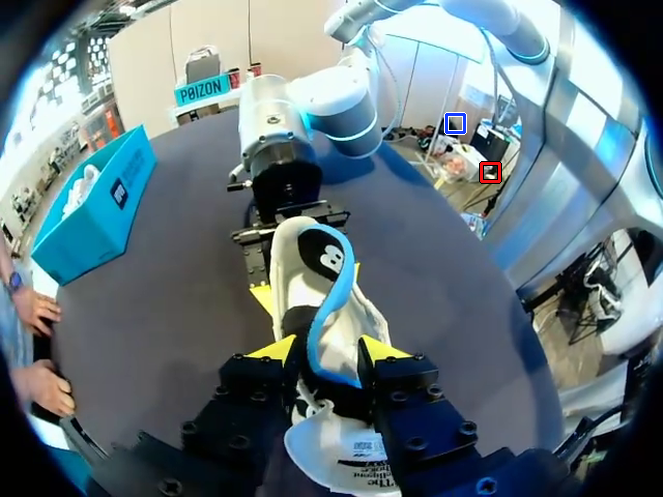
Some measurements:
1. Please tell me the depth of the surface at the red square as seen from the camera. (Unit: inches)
77.6
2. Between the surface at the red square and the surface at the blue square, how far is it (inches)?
29.3
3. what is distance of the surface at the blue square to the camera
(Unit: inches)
80.6
